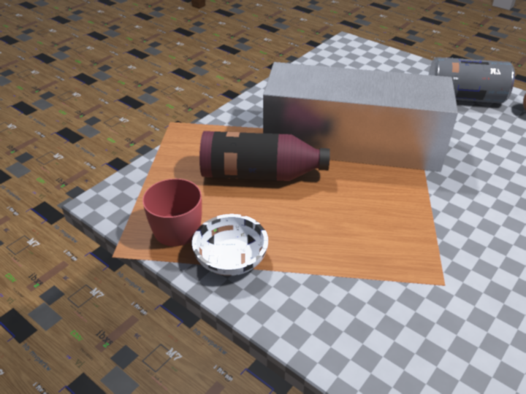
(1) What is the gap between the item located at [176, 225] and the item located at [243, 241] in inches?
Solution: 0.3
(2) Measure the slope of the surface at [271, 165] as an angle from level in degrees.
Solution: 75
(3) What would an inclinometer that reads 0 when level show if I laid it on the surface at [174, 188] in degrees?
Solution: 87
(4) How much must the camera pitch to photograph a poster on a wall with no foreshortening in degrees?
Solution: 42
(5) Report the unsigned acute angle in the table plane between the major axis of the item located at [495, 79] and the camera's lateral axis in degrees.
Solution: 8
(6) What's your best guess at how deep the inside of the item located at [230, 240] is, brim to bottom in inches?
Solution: 1.0
